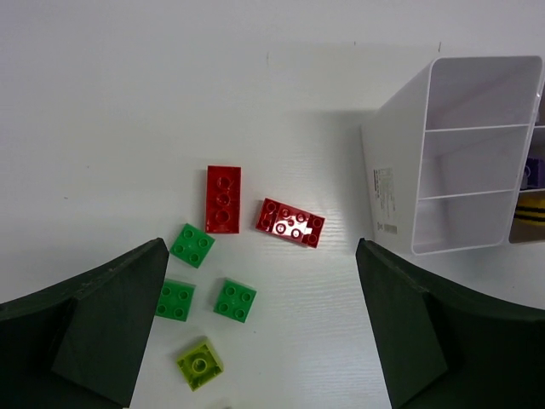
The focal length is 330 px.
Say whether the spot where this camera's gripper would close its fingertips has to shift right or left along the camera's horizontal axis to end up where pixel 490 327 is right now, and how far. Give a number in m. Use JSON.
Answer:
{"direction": "right", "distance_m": 0.045}

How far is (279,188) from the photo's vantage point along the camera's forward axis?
1.134ft

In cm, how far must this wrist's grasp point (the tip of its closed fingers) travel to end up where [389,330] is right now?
6.4

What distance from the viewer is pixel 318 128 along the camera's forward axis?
0.358 meters

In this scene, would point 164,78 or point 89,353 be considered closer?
point 89,353

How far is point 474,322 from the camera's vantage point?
0.206 ft

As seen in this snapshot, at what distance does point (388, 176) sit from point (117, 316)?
0.872 feet

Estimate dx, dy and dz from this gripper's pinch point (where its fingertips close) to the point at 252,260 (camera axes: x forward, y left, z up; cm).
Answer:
(18.6, 1.7, -3.7)

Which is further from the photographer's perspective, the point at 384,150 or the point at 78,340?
the point at 384,150

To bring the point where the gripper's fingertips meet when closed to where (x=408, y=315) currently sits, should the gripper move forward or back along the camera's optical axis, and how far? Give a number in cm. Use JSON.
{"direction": "back", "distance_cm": 5.6}

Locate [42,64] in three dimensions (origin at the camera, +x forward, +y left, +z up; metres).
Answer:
(0.320, 0.226, 0.136)

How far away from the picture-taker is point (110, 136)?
12.75 inches

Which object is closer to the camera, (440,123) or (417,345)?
(417,345)

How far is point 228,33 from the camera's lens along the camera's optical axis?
1.155 ft

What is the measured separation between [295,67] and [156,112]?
6.05 inches

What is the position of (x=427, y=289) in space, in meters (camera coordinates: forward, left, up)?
(0.087, -0.040, -0.022)

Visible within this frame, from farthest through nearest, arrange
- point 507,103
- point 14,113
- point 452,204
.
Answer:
1. point 452,204
2. point 14,113
3. point 507,103

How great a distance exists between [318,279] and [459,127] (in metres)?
0.213

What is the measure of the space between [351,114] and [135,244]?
0.855 ft

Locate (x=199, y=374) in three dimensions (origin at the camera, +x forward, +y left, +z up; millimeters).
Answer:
(301, 69, -154)

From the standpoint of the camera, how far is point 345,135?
0.362m

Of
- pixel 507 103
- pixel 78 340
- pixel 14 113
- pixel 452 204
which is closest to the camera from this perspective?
pixel 78 340

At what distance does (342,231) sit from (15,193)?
1.042 ft

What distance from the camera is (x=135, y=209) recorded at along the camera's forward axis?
0.322 meters

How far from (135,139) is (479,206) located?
0.342 m

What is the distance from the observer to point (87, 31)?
0.329 meters

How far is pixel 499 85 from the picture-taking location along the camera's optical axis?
285mm
